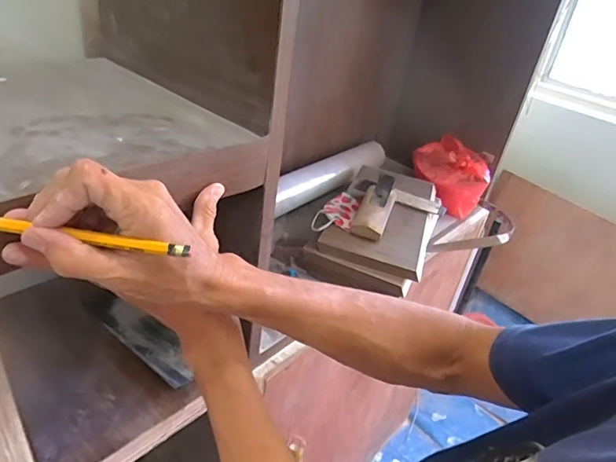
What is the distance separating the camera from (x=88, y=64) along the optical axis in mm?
586

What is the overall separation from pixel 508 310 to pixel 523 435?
1987mm

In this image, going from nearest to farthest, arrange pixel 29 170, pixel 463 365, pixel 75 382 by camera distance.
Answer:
pixel 29 170 → pixel 463 365 → pixel 75 382

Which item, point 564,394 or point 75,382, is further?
point 75,382

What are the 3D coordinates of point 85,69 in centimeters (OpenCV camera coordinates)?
(-27.6, -20.0, 57.0)

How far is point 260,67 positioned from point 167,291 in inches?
9.20

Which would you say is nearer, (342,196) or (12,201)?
(12,201)

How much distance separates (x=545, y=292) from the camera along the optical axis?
2.069 metres

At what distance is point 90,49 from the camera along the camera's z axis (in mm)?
636

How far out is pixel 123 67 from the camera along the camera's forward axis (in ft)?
1.934

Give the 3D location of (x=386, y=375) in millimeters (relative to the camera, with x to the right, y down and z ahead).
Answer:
(69, 128, 405)

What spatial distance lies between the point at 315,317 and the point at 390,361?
0.269ft

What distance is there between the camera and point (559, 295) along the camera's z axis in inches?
80.69

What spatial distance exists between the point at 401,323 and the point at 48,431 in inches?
16.02

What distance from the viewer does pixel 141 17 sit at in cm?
52.2

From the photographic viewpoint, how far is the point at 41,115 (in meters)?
0.435

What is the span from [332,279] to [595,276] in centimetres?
165.3

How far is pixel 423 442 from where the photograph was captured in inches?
61.68

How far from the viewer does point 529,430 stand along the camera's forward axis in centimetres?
34.0

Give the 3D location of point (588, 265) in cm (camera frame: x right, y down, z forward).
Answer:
(118.4, 14.4, 193.6)

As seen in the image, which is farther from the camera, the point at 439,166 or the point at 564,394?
the point at 439,166

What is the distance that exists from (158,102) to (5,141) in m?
0.168

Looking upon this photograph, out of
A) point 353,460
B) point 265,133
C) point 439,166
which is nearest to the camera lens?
point 265,133
